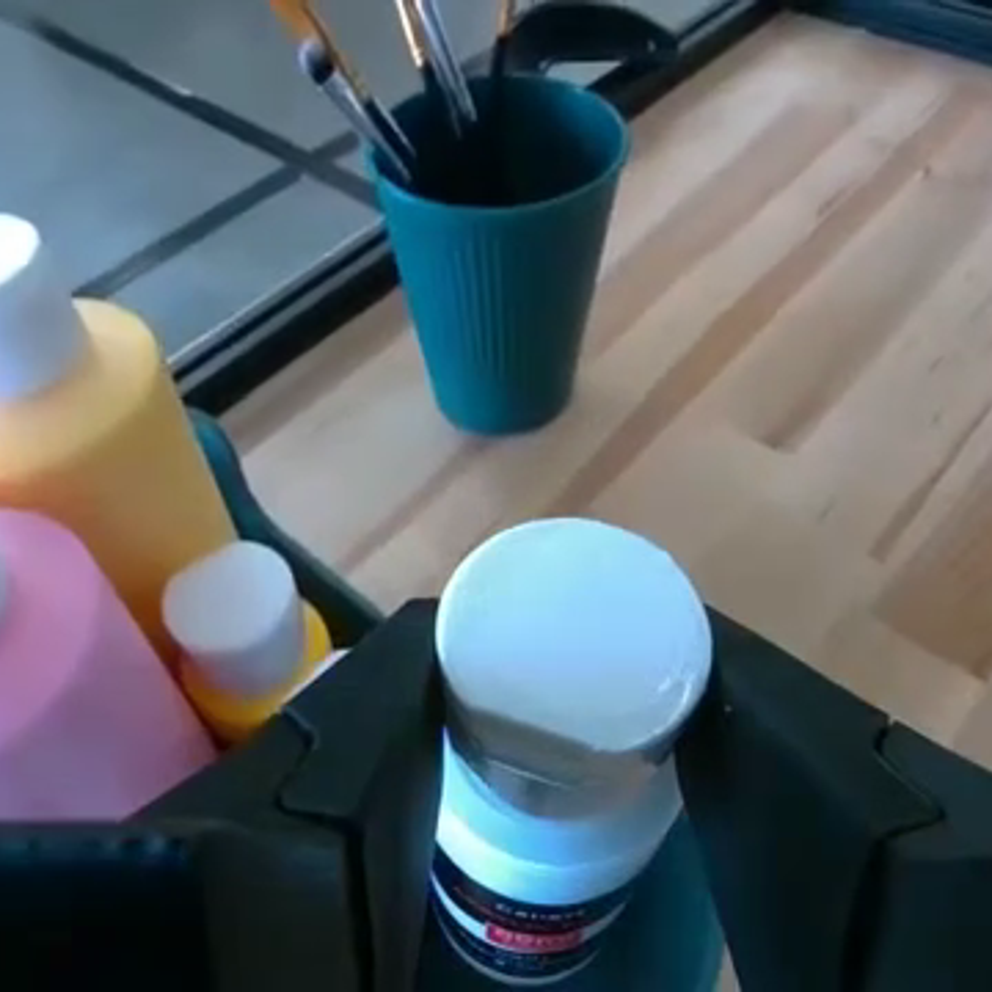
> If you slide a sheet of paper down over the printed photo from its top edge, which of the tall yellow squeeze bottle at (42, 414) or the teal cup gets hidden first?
the teal cup
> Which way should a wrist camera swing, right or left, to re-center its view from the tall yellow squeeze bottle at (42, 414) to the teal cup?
right
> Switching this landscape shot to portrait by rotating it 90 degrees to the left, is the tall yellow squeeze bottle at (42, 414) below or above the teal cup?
below
